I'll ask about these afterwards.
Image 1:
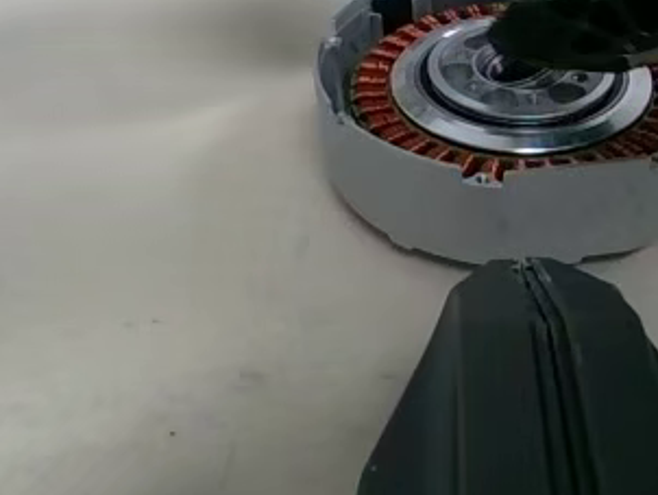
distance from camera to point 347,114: 6.9 inches
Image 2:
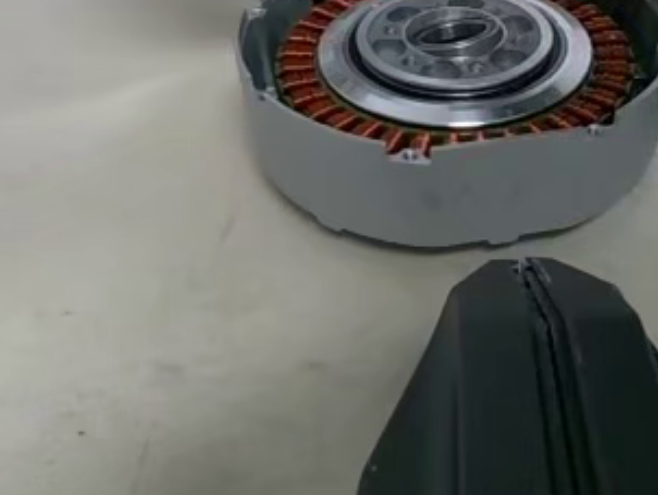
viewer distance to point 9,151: 8.1 inches
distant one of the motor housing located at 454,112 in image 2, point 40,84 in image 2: point 40,84 in image 2
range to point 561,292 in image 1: 3.2 inches
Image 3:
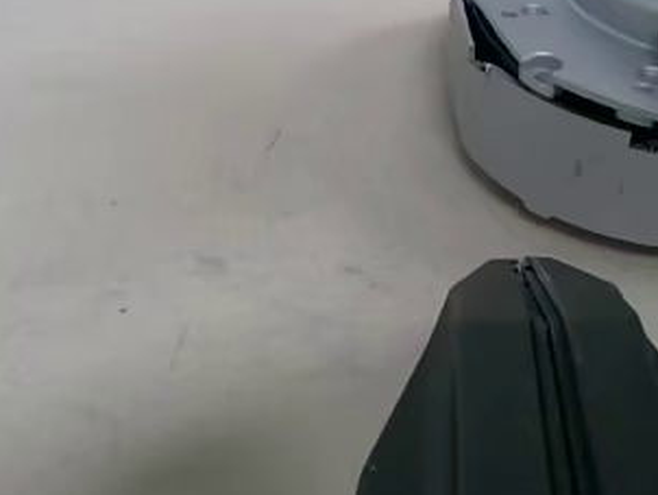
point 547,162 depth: 5.7 inches
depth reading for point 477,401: 2.6 inches
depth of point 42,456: 5.0 inches
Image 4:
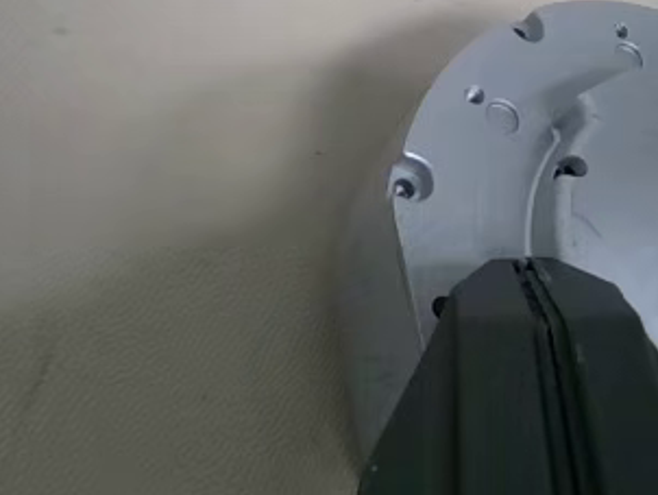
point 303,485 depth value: 4.7 inches
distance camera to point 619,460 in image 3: 2.4 inches
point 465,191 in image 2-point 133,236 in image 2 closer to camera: point 465,191 in image 2
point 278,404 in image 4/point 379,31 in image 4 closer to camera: point 278,404 in image 4
